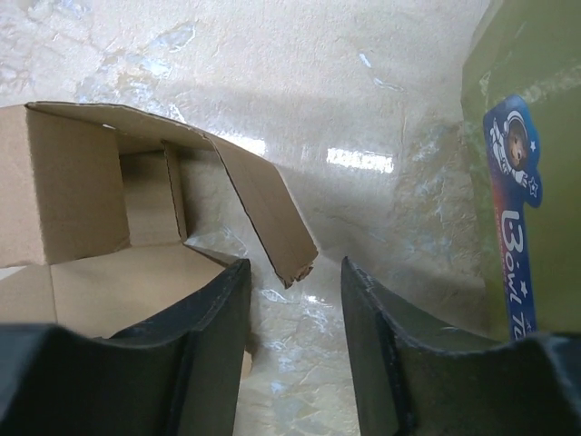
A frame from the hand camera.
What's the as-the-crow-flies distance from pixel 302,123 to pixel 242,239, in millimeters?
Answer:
roughly 77 mm
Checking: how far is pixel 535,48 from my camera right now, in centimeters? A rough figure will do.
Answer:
roughly 9 cm
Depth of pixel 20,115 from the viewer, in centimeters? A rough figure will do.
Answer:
roughly 12 cm
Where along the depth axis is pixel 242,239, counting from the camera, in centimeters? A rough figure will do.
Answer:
roughly 22 cm
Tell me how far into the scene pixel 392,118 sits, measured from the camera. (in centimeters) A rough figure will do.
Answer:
roughly 20 cm
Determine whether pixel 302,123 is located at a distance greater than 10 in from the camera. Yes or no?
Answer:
no
